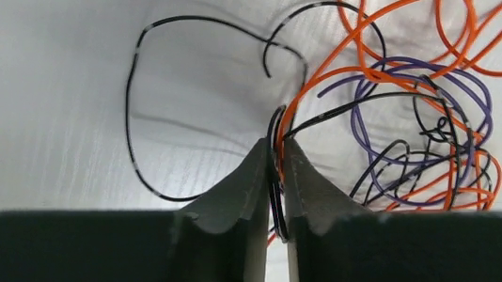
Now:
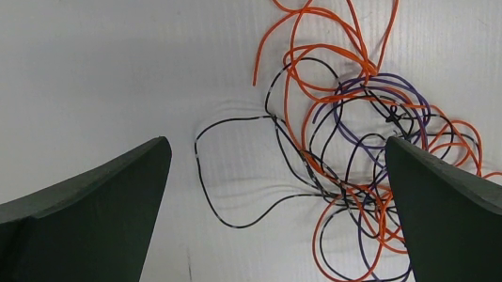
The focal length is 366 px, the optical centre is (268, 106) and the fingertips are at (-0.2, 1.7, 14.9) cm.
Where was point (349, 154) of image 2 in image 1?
[345, 152]
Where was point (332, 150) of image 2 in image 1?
[321, 135]
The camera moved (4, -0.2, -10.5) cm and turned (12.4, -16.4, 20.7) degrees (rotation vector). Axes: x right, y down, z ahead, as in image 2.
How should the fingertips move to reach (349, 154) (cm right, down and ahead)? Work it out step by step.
In image 1: (345, 152)
Lens distortion: small
Corrected for the turn = (345, 152) rotated by (-12.4, 16.4, -20.7) degrees = (499, 188)
Shift in x = 499 - 349 = 150 px
Pixels from centre = 499 - 268 = 231 px
Depth = (focal length · move right - pixels from centre · move ahead) / shift = (366 · 4 - 231 · (-10.5)) / 150 = (1464 - (-2425.5)) / 150 = 3889.5 / 150 = 25.9 cm
Right of the camera = (x - centre x) · depth / focal length = (349 - 268) · 25.9 / 366 = 5.7 cm
Down from the camera = (y - centre y) · depth / focal length = (154 - 106) · 25.9 / 366 = 3.4 cm
From the fingertips = (right, down, depth) - fingertips = (5.7, 3.4, 25.9) - (-0.2, 1.7, 14.9) = (5.9, 1.7, 11.0) cm
Between the fingers? no
